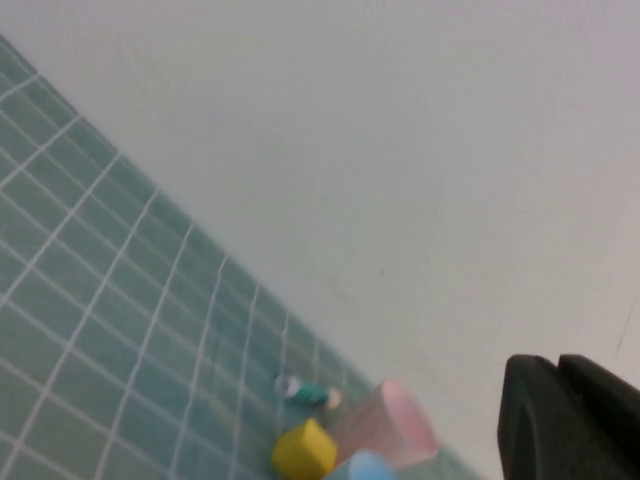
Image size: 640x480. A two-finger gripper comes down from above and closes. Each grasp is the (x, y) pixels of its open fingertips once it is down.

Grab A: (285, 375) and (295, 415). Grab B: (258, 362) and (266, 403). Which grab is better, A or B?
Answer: A

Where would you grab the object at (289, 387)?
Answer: [[301, 376], [314, 423]]

